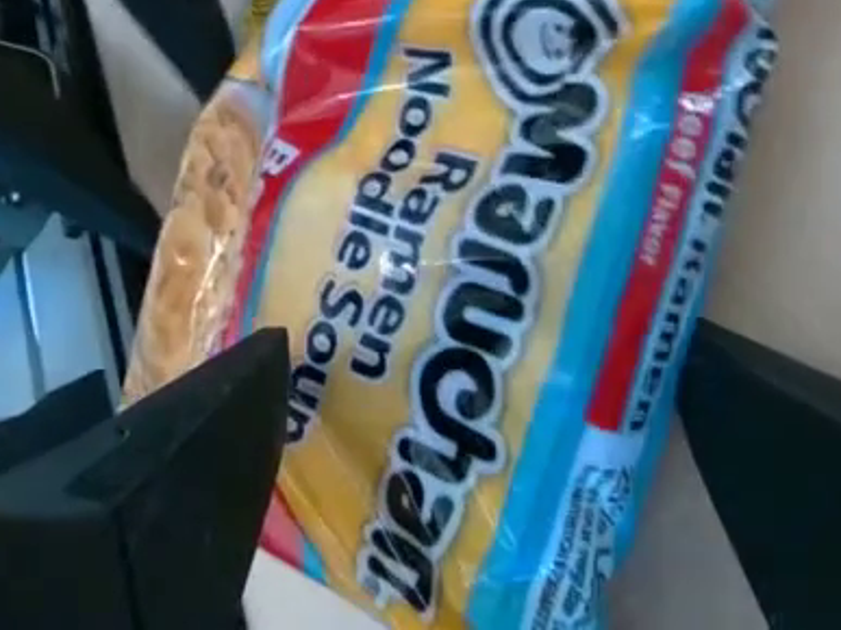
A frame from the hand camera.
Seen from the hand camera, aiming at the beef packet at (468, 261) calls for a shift up.
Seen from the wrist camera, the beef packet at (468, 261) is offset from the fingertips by 5 mm to the left.
